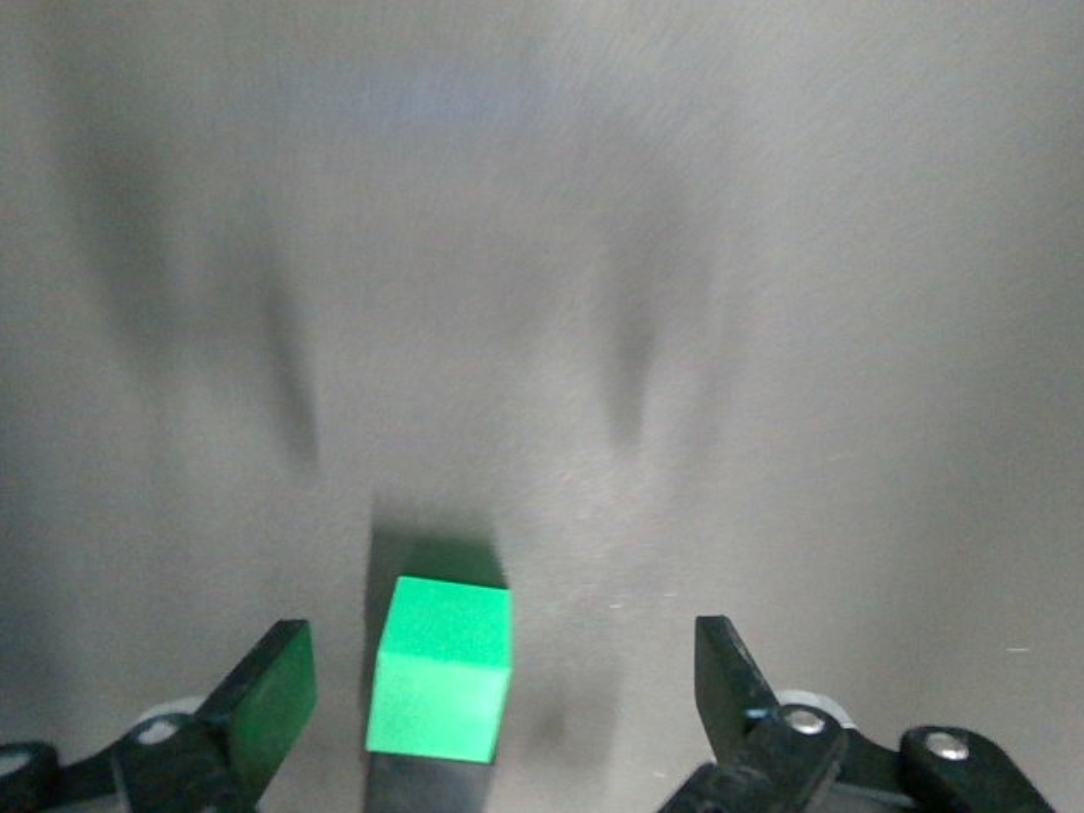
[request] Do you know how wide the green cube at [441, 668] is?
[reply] About 3.5 cm.
